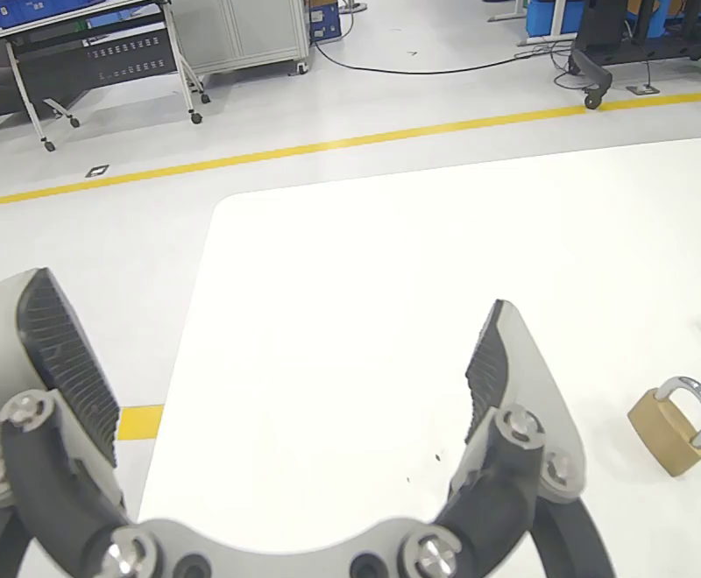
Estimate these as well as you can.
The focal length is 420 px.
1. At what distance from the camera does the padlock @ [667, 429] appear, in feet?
0.9 feet
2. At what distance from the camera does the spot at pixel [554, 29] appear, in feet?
8.9 feet
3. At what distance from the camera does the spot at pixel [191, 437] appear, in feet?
1.0 feet
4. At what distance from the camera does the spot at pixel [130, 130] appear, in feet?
8.2 feet
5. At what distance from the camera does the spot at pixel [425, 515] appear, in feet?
0.9 feet
